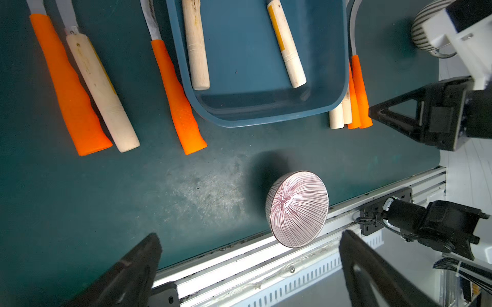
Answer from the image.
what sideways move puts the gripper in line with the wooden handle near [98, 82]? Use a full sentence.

The off-center distance of the wooden handle near [98, 82] from the gripper centerline is 16.1 cm to the left.

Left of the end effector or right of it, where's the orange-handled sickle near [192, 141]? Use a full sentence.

Relative to the end effector, the orange-handled sickle near [192, 141] falls on the left.

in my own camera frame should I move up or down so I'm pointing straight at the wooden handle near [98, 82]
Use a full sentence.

For the fingers to point right at the wooden handle near [98, 82], the wrist-cam view says move up.

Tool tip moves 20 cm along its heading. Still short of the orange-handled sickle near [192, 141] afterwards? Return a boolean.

false

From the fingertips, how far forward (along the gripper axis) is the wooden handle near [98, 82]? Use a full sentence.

The forward offset of the wooden handle near [98, 82] from the gripper's fingertips along the tool axis is 13.9 cm.

